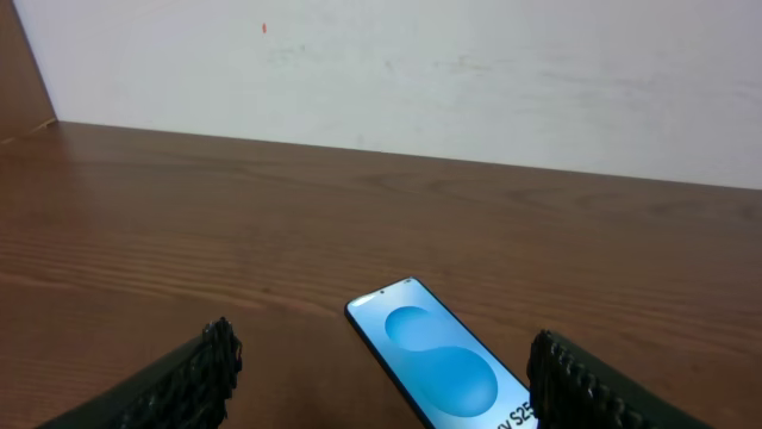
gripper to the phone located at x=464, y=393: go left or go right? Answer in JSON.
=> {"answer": "right"}
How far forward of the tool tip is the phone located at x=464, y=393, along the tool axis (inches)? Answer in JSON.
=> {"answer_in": 4.3}
